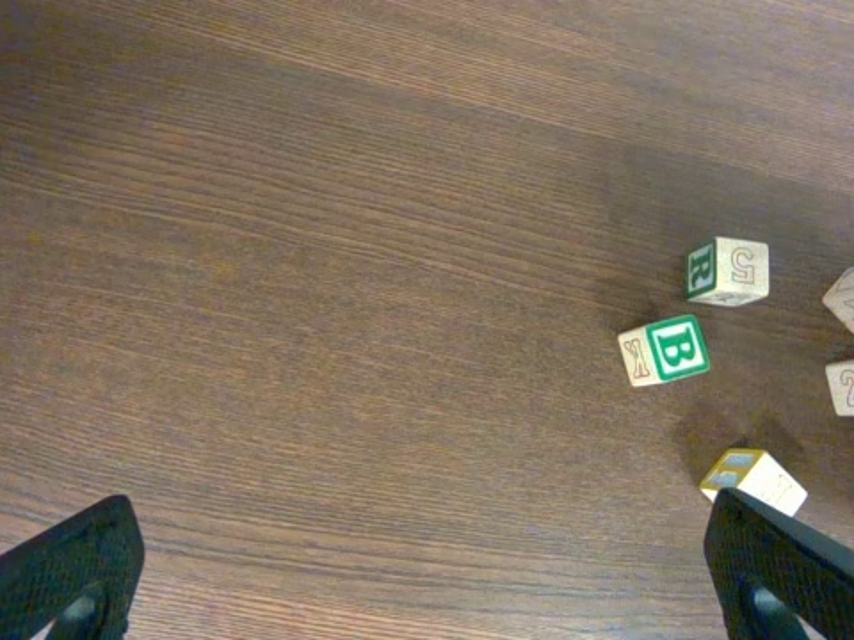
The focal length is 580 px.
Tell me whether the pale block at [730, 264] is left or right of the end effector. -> right
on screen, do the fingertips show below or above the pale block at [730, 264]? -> below
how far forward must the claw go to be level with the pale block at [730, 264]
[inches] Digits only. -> 9
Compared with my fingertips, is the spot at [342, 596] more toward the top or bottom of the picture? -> bottom
